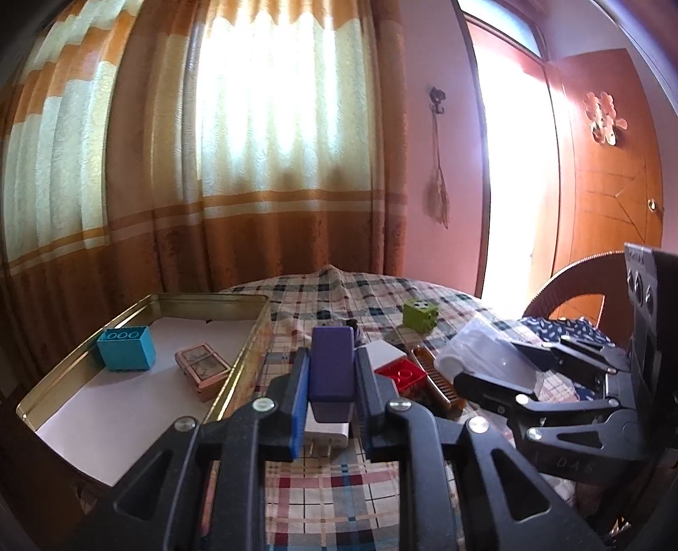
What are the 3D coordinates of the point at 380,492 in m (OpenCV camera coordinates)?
(0.032, 0.132, 0.129)

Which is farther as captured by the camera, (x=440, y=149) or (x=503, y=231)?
(x=503, y=231)

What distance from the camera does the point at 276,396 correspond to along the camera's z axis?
0.084 meters

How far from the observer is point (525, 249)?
121.5cm

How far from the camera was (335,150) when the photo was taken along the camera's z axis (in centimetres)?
75.2

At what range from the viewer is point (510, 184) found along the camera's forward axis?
41.37 inches

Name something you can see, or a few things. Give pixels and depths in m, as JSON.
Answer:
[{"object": "purple block", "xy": [332, 365], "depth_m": 0.107}, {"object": "gold tin", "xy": [140, 303], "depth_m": 0.292}]

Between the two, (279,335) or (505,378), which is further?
(279,335)

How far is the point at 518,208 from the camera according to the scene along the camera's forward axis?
1.118m

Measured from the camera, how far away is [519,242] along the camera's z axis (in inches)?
46.36

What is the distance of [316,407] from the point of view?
0.338ft

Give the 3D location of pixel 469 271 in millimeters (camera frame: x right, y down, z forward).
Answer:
(629, -86, 1059)

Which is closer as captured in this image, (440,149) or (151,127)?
(151,127)

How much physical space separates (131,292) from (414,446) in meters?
0.816

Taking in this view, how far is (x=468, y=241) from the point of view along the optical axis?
3.305 feet

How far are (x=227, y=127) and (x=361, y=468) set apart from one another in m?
0.824

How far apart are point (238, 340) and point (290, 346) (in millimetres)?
65

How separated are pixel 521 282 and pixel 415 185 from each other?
0.977m
